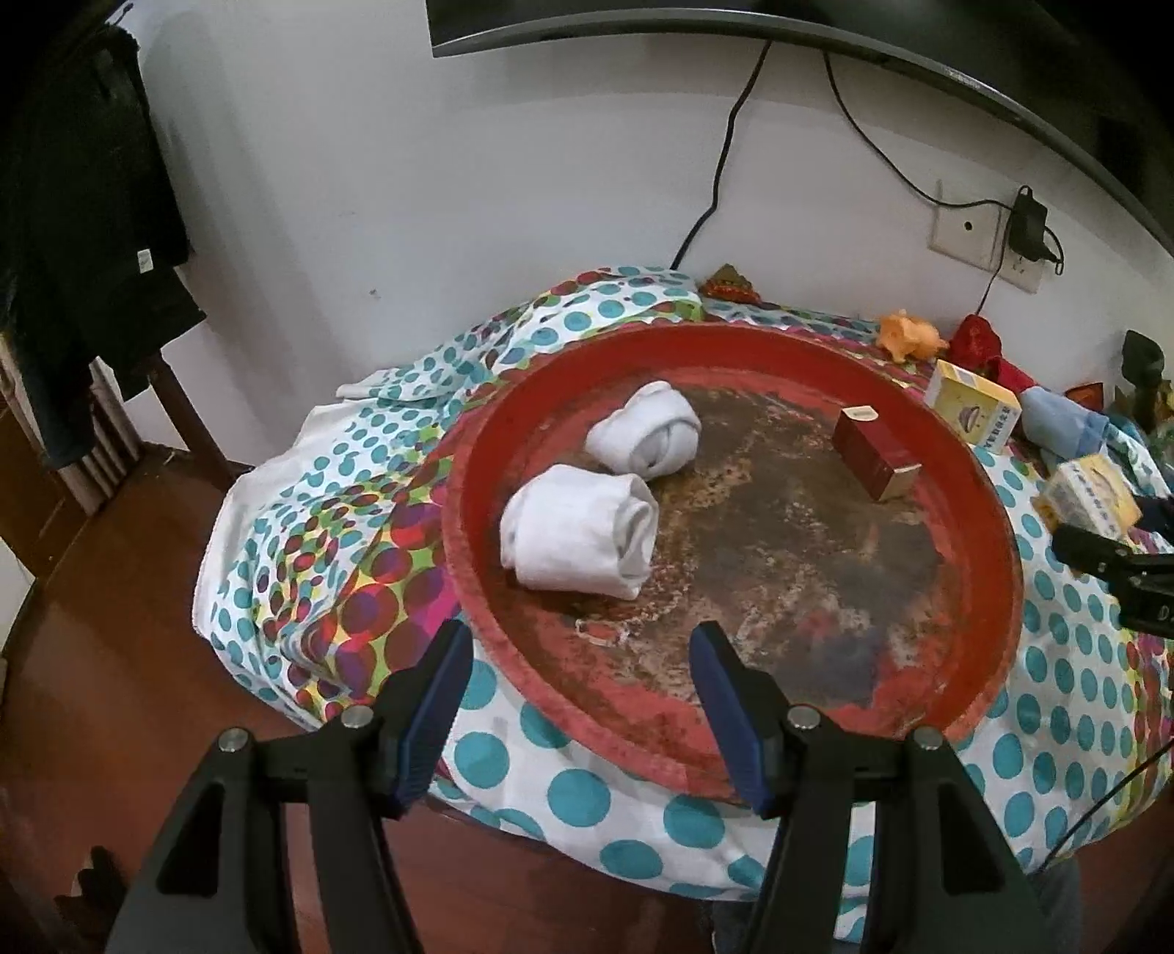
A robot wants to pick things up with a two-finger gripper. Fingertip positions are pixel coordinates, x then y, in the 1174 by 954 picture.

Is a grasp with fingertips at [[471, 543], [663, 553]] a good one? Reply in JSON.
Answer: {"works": false, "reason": "blocked"}

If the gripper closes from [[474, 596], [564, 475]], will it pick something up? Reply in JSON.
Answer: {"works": false, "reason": "blocked"}

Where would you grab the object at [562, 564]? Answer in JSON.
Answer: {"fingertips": [[540, 613], [590, 469]]}

